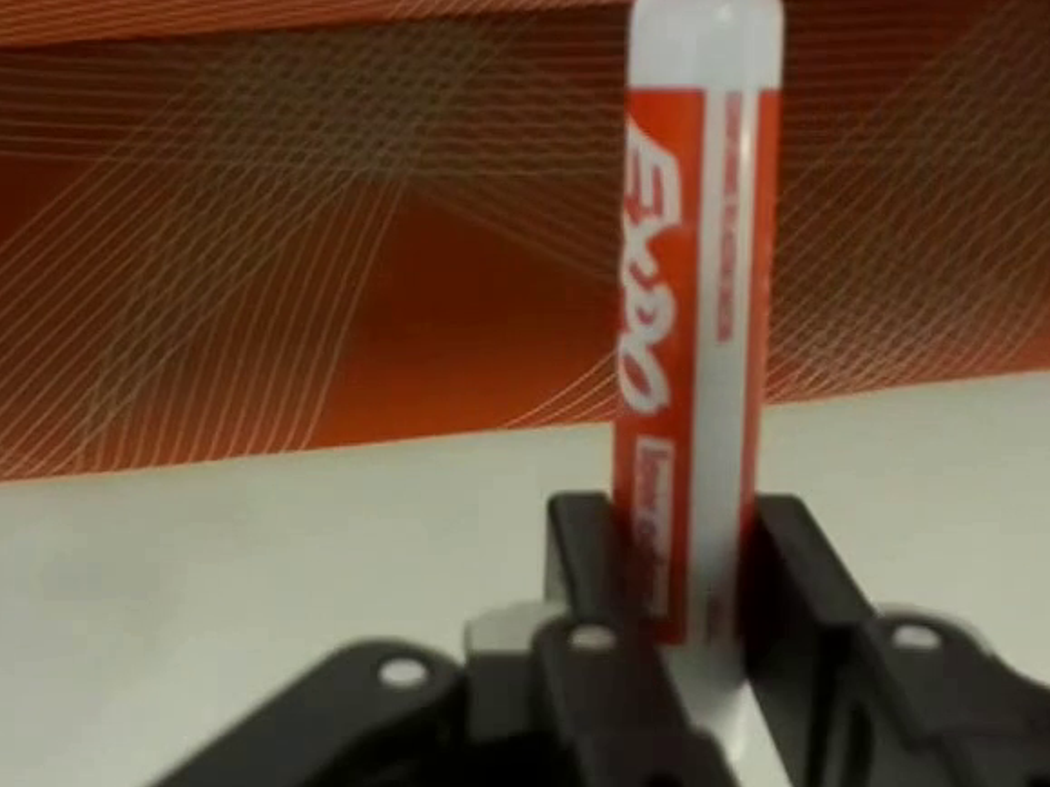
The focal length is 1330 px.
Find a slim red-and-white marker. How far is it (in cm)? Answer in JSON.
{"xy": [690, 316], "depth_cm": 15.2}
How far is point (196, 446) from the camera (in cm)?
107.4
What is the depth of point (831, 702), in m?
0.14
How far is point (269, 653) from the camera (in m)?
1.18
